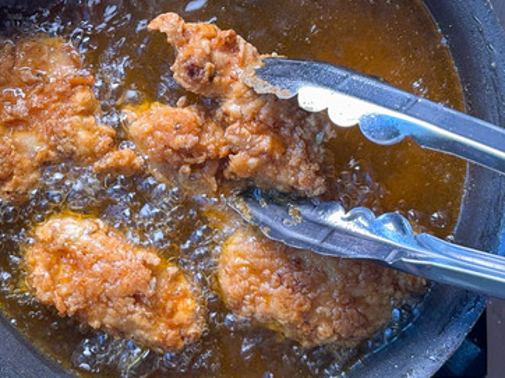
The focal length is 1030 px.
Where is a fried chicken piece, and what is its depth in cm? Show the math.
Position in the image: (308, 290)
Endpoints: (218, 272), (419, 293)
Apparent size = √((419 − 218)² + (293 − 272)²) = 202 px
Physical size ≈ 10.0 cm
Distance = focal length × physical size ÷ apparent size = 1030 × 10.0 ÷ 202 = 51.0 cm
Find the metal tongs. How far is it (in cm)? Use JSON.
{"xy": [442, 254], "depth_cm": 45.5}
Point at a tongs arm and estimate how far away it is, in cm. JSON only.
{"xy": [470, 265], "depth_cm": 45.0}
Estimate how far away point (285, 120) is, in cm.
50.2
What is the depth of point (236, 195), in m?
0.52
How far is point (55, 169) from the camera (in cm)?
51.7
